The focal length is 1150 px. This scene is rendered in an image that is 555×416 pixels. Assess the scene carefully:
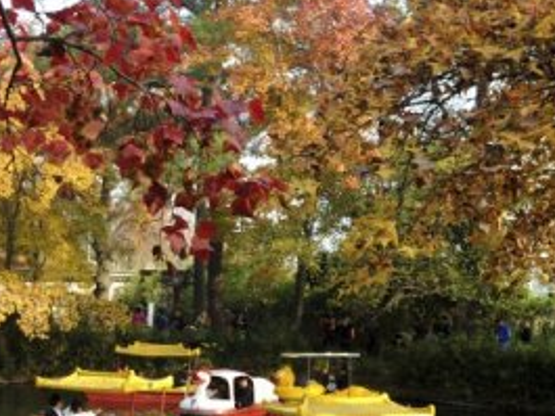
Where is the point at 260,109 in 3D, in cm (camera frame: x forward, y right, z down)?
(459, -7, -39)

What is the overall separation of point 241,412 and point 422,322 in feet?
40.9

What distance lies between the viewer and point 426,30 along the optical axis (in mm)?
8179

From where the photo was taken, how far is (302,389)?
3094cm

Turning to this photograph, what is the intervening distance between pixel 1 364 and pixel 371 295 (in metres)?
12.2

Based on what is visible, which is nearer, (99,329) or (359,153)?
(359,153)

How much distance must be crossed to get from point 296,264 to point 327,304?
6.33 ft

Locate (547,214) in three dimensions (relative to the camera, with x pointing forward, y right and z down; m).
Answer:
(8.87, 2.00, 0.05)

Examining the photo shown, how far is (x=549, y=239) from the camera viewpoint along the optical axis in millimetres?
9157

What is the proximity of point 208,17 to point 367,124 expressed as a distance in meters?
28.4

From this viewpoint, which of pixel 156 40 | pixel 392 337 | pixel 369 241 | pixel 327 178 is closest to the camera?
pixel 156 40

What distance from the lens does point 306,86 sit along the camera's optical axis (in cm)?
3252

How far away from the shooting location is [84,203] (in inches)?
1406

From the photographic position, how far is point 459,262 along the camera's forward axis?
35.8 m

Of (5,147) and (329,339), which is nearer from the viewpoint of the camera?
(5,147)

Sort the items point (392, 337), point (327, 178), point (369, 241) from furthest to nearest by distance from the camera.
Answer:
1. point (392, 337)
2. point (327, 178)
3. point (369, 241)

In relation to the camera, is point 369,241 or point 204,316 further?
point 204,316

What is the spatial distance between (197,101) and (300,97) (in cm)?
2703

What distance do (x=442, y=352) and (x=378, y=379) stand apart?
7.76 ft

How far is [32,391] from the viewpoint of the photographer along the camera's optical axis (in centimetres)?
3405

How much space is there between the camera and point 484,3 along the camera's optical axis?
26.9ft

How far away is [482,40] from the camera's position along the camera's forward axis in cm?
769

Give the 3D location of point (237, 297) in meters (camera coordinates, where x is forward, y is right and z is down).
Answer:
(43.22, -1.49, 3.37)
